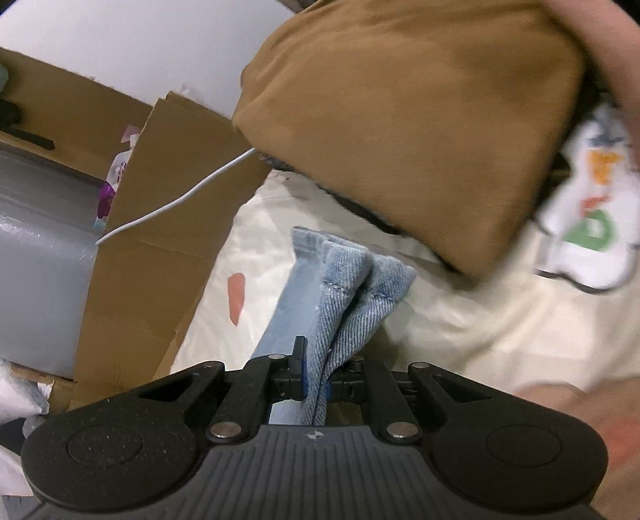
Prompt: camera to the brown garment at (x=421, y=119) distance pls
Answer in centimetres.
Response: 16.5

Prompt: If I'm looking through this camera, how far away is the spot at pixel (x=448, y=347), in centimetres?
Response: 18.3

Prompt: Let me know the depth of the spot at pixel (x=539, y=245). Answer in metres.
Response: 0.159

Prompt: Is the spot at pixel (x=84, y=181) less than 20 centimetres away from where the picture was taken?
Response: no

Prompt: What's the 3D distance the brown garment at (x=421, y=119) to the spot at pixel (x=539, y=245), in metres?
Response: 0.113

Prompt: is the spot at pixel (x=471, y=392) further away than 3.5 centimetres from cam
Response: yes

